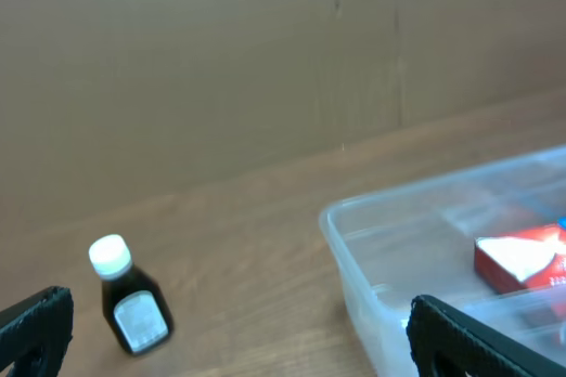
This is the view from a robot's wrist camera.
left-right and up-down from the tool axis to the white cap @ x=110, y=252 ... 4.2 inches left and 4.1 inches down
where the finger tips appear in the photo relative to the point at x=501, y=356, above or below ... above
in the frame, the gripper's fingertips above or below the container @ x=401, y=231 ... below
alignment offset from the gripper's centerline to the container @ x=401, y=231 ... 5.7 inches right and 4.2 inches down
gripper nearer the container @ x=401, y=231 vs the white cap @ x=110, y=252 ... white cap
